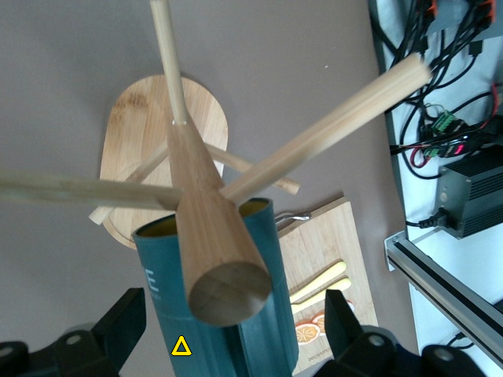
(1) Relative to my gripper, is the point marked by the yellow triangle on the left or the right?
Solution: left
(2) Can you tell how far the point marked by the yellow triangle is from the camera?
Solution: ~11.9 centimeters
